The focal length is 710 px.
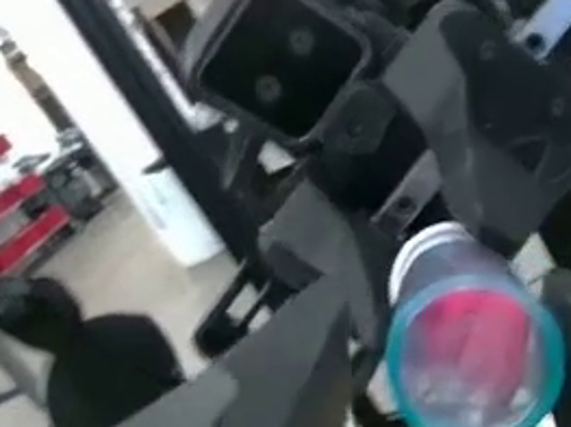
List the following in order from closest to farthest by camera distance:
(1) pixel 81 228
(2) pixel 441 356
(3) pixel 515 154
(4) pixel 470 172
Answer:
(2) pixel 441 356, (4) pixel 470 172, (3) pixel 515 154, (1) pixel 81 228

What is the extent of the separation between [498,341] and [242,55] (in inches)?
5.78

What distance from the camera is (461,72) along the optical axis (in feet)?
0.549

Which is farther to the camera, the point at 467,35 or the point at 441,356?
the point at 467,35

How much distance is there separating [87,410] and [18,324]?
89.3 cm

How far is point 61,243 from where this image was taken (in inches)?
235.24

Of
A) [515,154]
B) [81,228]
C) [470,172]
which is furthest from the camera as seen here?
[81,228]

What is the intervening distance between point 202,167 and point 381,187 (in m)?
0.558

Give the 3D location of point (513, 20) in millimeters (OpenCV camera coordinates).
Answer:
(64, -54, 188)

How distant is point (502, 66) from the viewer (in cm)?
17.3

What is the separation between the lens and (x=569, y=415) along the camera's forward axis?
8.5cm

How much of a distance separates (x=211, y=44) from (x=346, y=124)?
4.7cm

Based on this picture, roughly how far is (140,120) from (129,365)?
1.135m

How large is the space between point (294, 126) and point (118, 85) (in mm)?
548

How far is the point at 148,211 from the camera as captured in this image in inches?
187.35

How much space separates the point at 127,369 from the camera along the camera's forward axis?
1.751m

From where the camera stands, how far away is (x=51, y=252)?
225.36 inches

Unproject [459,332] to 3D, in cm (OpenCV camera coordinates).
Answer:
(2.2, 1.5, 8.6)

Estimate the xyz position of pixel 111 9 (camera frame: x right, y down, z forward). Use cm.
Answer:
(-17.0, -20.4, 71.8)

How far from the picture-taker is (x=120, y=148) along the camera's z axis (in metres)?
4.643

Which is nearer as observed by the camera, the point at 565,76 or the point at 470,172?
the point at 470,172

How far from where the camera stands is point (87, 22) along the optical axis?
715 millimetres
